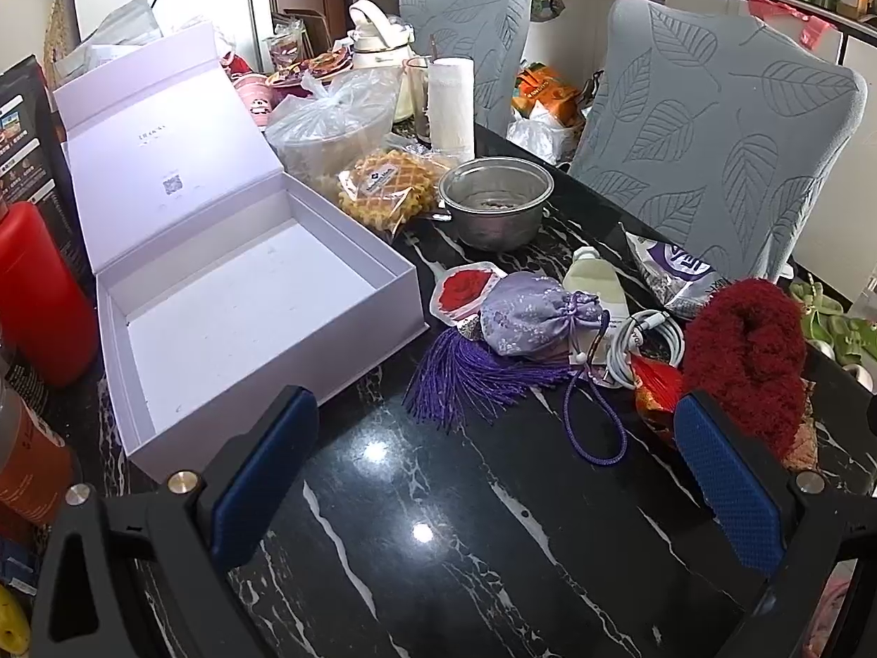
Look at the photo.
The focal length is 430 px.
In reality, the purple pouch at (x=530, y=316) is 5 centimeters wide.
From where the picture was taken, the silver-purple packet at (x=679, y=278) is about 30 centimeters away.
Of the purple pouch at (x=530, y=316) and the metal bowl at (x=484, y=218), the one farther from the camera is the metal bowl.
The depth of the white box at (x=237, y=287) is 34 centimeters.
